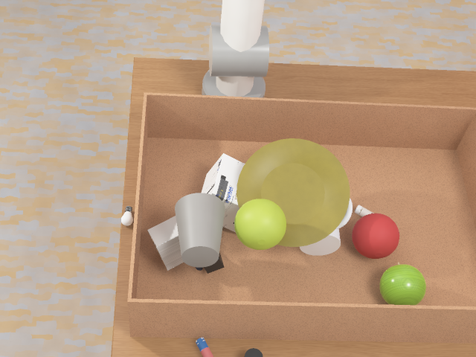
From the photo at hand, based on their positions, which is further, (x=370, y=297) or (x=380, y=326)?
(x=370, y=297)

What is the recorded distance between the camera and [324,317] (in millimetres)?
1081

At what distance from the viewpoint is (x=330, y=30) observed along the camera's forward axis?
2.609m

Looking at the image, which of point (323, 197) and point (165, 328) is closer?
point (165, 328)

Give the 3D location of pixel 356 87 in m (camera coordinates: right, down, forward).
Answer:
(0.241, -0.185, 1.483)

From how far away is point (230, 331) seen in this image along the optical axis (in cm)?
111.6

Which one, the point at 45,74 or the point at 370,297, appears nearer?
the point at 370,297

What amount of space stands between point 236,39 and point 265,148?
8.27 inches

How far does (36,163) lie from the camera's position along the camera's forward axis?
7.077 ft

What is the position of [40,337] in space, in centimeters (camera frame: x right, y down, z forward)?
(-49.9, 40.2, 184.3)

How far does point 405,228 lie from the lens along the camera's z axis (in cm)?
128.5

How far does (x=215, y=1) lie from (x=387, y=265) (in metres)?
1.652

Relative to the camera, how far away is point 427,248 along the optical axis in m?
1.264

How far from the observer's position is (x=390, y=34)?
8.613 ft

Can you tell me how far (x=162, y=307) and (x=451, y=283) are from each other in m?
0.502

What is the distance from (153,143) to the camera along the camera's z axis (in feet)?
4.427

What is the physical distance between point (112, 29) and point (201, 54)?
1.061ft

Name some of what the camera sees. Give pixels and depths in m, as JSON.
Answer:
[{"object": "cube", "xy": [167, 242], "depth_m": 1.146}, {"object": "plate", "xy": [297, 187], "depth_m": 1.200}]
